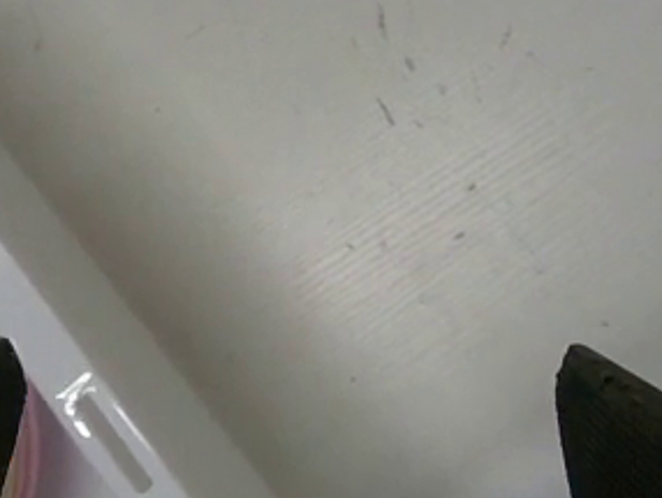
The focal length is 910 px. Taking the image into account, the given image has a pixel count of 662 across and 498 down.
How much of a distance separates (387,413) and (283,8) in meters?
0.20

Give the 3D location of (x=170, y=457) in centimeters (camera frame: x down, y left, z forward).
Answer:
(6.8, 5.2, 29.3)

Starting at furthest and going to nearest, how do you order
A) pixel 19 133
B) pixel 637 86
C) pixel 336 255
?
1. pixel 19 133
2. pixel 336 255
3. pixel 637 86

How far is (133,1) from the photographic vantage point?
1.561 ft

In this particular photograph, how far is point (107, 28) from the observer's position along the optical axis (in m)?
0.48

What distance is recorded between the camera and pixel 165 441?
0.980 feet

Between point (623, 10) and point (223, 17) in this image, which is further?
point (223, 17)

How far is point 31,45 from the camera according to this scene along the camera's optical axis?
0.49 m

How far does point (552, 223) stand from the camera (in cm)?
39.5

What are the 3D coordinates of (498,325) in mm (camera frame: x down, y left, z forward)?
(34, -73, 398)

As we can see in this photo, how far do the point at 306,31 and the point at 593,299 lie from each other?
0.19m

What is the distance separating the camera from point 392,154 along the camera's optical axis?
1.384 ft

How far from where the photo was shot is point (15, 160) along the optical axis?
487 mm

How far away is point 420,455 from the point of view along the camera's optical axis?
0.40 meters

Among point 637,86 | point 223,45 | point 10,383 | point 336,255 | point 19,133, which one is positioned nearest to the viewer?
point 10,383

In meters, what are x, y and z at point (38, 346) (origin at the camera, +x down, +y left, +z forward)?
(0.033, 0.098, 0.303)

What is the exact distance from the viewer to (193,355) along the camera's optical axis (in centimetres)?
44.3

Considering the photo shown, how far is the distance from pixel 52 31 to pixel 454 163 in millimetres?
235

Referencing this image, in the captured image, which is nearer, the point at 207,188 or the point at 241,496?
the point at 241,496

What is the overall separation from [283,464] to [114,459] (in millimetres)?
146

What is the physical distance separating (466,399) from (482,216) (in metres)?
0.08

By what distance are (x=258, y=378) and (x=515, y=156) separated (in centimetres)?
15.7

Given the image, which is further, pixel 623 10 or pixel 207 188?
pixel 207 188
